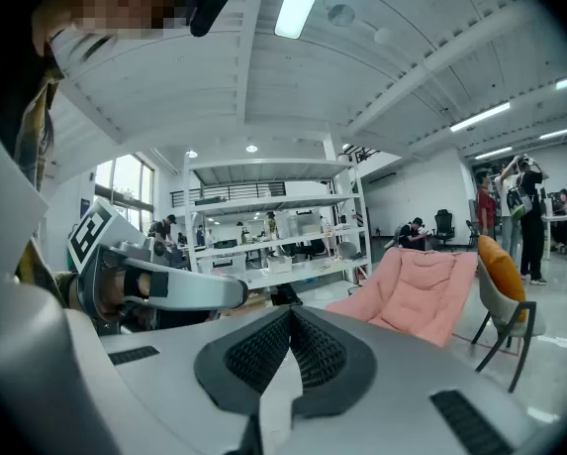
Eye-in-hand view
**How far off is the chair at (410, 291) from whoever took this picture? No need to be exact. Say it as you would aloud.**
seventy-one centimetres

**Is the spot at pixel (341, 295) nearer to the camera than the spot at pixel (171, 198), or the other way round?**
the spot at pixel (341, 295)

**What's the z-distance of the spot at pixel (417, 207) from the camera? No need to be exact. Say it as you would aloud.**
three hundred sixty-nine centimetres

**What's the z-distance of the spot at pixel (164, 284) from the camera? No need to be exact. Say it as you would aloud.**
ten centimetres

**how far the chair at (410, 291) from the spot at pixel (171, 198)
No need to be exact. Say it as you would aloud.**
seven hundred twenty-seven centimetres

